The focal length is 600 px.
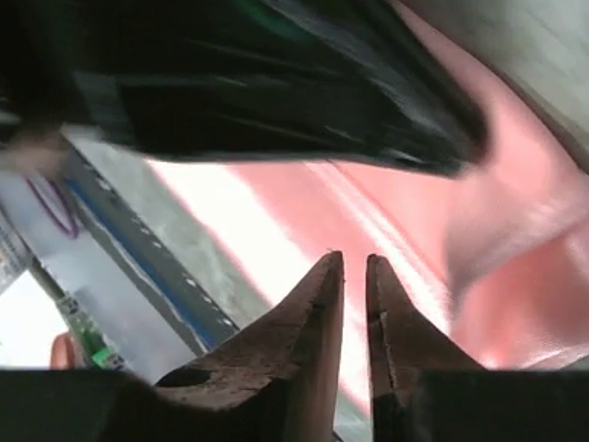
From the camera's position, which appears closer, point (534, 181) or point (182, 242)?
point (534, 181)

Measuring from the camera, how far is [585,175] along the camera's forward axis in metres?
0.12

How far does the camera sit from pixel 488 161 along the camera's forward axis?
13.4cm

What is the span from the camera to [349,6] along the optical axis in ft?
0.37

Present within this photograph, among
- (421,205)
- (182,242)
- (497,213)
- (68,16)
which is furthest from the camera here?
(182,242)

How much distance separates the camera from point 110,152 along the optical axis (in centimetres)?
39.9

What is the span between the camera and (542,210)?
0.13 metres

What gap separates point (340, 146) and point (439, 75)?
0.092 feet

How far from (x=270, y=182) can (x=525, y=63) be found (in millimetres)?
125

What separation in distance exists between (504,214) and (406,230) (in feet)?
0.15

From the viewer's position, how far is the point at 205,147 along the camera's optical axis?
0.14 m

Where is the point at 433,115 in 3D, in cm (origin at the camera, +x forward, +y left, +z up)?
(12.4, -3.0, 2.2)

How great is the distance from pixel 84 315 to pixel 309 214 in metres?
0.82

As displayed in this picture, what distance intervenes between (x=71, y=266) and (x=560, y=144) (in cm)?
75.2

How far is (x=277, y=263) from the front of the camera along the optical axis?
248 mm

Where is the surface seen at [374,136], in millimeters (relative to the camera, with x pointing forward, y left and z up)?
(133, -18, 19)

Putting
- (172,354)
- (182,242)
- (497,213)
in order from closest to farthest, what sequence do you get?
(497,213)
(182,242)
(172,354)

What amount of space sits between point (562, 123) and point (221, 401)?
0.10 meters

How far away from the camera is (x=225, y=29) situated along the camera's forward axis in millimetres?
123

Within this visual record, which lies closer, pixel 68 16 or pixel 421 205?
pixel 68 16

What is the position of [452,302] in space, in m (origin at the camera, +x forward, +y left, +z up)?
(0.171, -0.046, -0.023)

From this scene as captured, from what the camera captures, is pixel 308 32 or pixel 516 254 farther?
pixel 516 254

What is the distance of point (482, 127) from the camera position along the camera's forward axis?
0.13 meters
